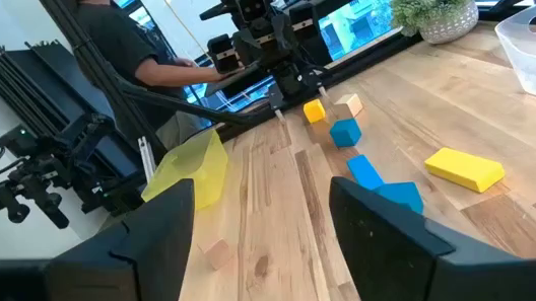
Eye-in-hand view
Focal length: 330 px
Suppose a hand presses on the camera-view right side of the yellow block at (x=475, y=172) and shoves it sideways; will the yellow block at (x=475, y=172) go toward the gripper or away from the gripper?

toward the gripper

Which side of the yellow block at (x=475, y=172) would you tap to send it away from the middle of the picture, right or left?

left

